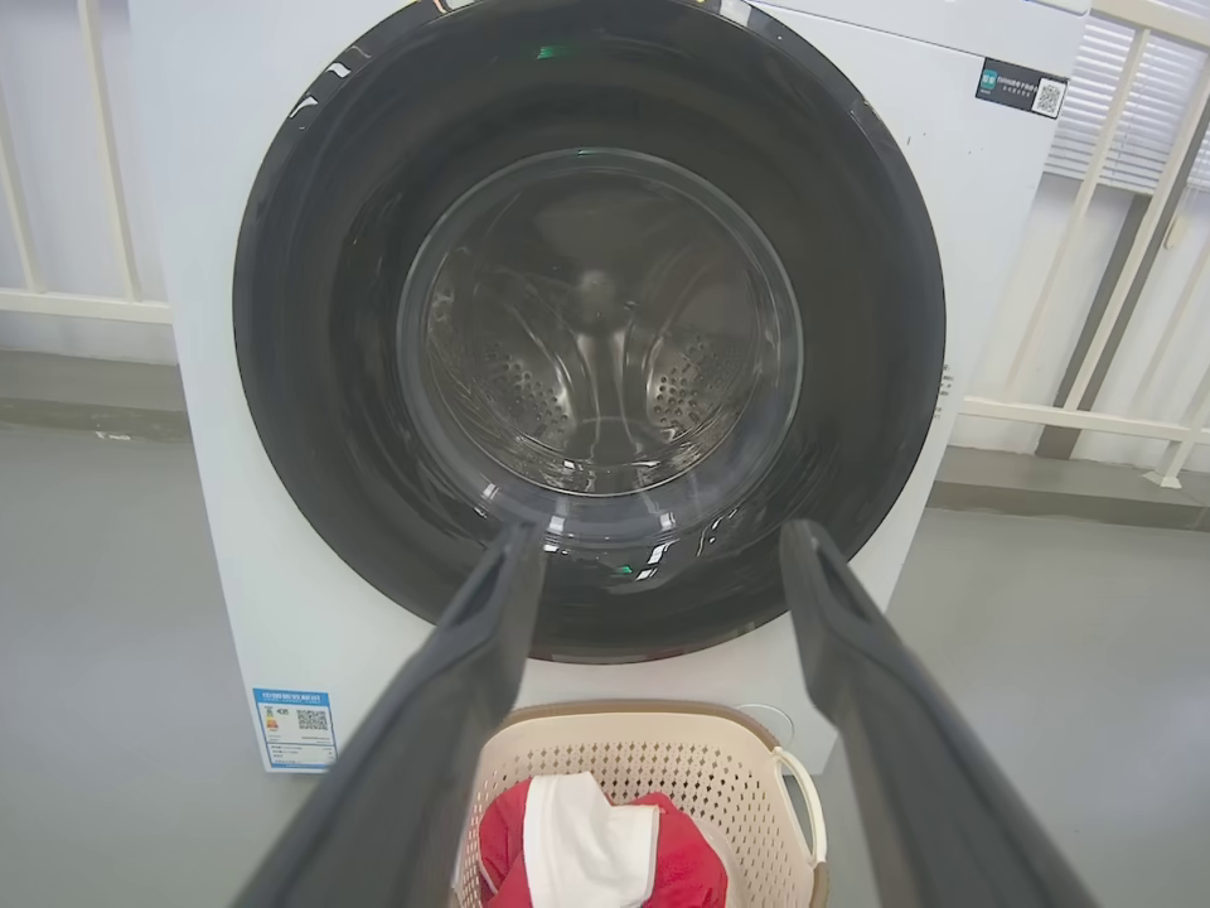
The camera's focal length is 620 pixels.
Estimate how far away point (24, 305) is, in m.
1.251
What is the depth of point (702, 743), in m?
0.641
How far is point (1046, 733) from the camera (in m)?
0.877
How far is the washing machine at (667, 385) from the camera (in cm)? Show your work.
Actual span ≈ 61.1 cm
Opposite edges: (185, 385), (961, 385)
Span in the image = 961 − 185 = 776 px
Depth = focal length × actual span / span in the image = 620 × 61.1 / 776 = 48.8 cm
